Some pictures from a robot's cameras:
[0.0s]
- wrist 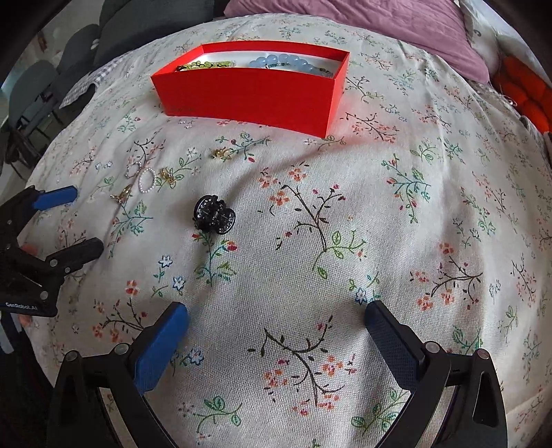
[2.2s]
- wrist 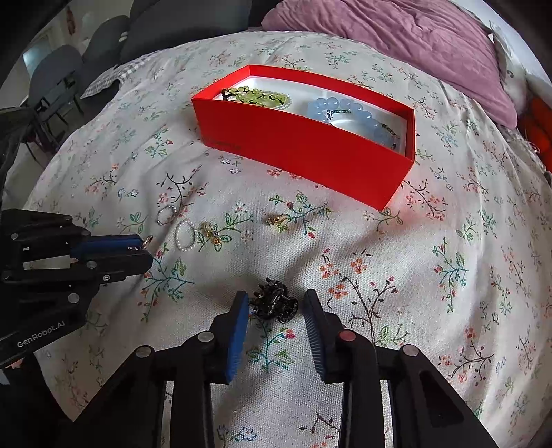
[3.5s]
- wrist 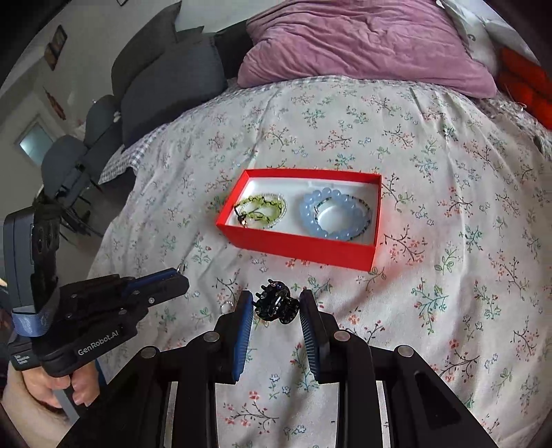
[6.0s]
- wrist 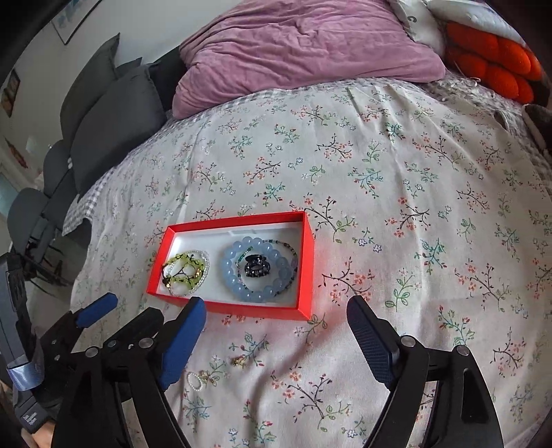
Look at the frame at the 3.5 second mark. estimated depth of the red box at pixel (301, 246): 218 mm
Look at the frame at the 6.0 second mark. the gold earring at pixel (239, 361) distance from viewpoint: 191 mm
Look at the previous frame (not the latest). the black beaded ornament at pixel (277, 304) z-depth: 117 mm
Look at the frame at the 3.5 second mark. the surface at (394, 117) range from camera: 285 mm
